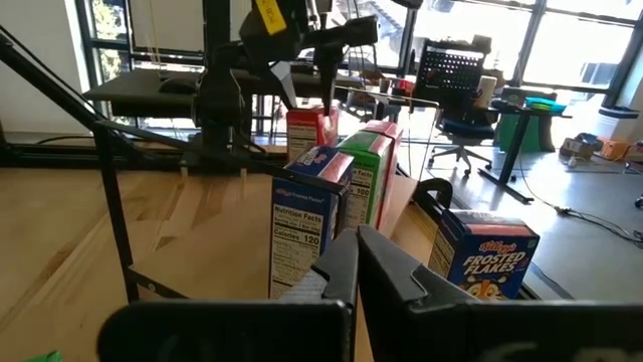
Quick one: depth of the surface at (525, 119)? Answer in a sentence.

The surface at (525, 119) sits 2864 millimetres from the camera.

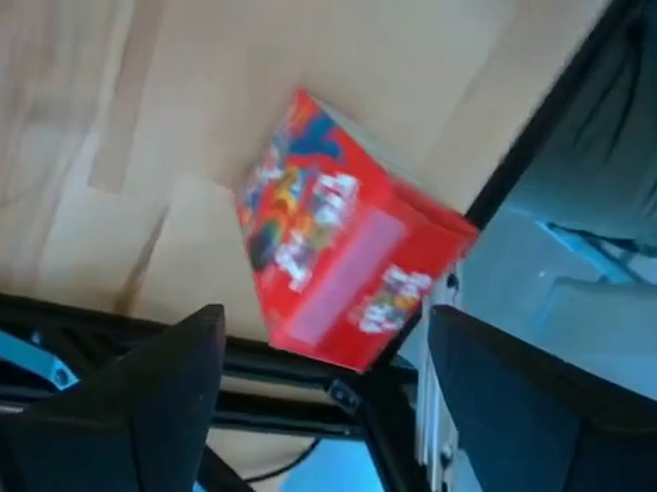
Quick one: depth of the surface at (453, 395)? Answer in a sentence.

The surface at (453, 395) sits 95 millimetres from the camera.

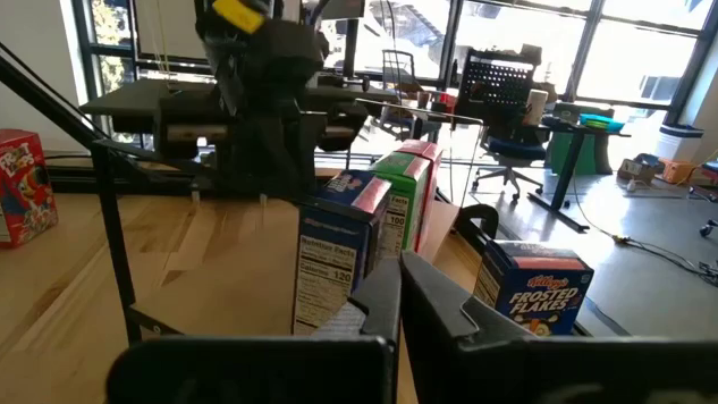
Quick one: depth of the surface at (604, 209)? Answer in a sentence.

The surface at (604, 209) sits 3300 millimetres from the camera.

